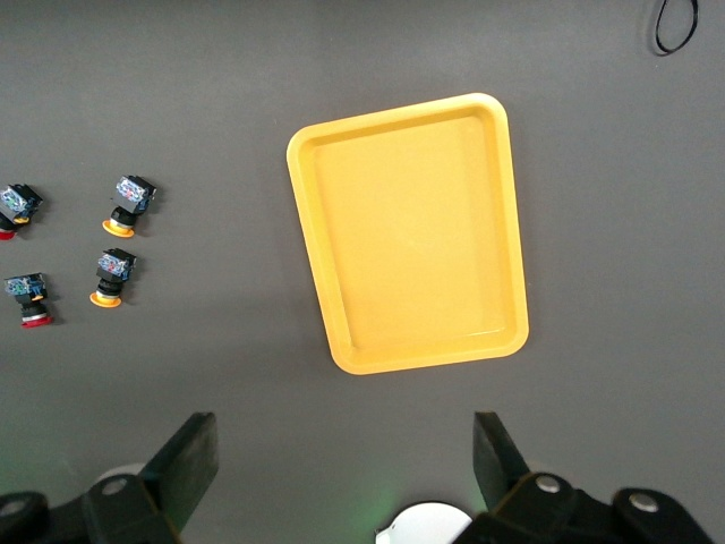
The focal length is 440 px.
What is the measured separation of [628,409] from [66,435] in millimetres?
877

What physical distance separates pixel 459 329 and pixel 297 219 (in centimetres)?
26.7

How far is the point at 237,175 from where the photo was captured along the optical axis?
57.8 cm

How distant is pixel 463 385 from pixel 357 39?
1.575ft

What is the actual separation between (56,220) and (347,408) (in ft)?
1.641

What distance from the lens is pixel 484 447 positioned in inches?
5.30

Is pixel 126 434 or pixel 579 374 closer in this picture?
pixel 579 374

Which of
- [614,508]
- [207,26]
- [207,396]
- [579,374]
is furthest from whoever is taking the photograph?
[207,396]

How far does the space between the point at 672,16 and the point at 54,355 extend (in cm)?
94.7

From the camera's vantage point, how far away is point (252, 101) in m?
0.551

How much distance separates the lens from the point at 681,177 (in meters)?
0.531

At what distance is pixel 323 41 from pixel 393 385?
0.468 metres

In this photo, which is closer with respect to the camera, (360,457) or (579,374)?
(579,374)

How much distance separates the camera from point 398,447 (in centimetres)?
66.8

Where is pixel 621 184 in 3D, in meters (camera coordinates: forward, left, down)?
(0.539, -0.317, -0.111)

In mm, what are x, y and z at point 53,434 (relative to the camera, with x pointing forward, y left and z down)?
(718, 516, 266)

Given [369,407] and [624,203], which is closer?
[624,203]

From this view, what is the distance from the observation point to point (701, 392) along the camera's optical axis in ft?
1.974

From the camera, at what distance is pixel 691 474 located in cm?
63.6

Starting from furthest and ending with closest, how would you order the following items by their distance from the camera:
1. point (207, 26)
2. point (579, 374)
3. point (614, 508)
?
1. point (579, 374)
2. point (207, 26)
3. point (614, 508)

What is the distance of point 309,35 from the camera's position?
52.4cm

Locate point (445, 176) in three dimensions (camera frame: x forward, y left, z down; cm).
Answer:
(55.3, -10.1, -12.3)

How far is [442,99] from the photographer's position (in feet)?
1.741
